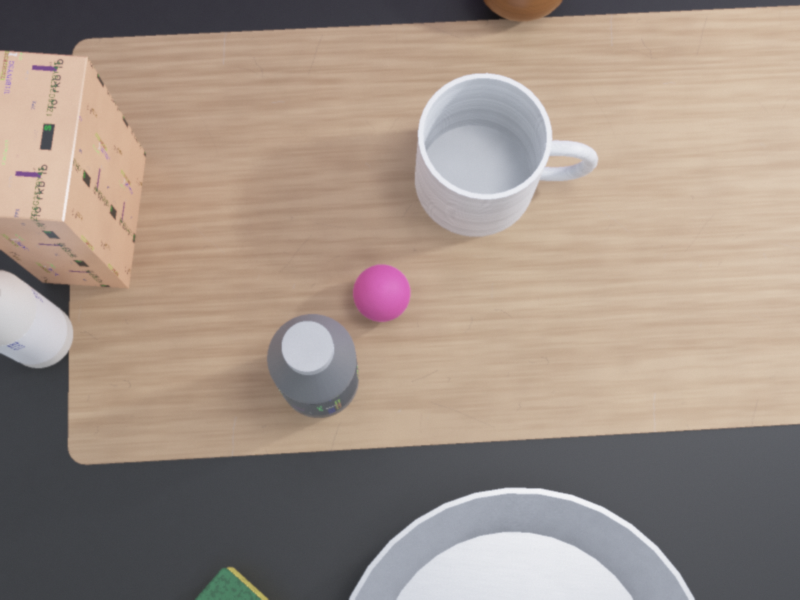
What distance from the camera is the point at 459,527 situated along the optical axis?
0.712 m

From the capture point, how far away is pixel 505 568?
0.723m

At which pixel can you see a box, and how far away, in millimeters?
(66,172), 616 millimeters

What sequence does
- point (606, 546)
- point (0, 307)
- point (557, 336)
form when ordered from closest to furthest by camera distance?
point (0, 307), point (606, 546), point (557, 336)

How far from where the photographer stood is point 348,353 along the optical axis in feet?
2.177

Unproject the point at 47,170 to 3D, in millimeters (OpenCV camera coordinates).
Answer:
(-201, -74, 616)

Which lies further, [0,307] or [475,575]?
[475,575]

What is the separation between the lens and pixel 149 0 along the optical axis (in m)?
0.818

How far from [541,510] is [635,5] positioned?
0.389 metres

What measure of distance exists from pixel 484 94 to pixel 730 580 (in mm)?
368

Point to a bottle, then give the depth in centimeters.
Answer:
[314,365], 63.1 centimeters

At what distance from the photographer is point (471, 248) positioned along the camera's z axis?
776 mm

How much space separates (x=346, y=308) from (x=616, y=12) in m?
0.307

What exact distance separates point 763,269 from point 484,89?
240 mm

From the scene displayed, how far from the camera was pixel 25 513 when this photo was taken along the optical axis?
73.0cm

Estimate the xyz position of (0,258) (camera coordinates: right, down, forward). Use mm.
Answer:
(-284, -30, 770)

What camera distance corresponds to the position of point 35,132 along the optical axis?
62.1 cm

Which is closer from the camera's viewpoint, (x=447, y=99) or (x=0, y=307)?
(x=0, y=307)

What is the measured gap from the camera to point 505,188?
78.2 cm
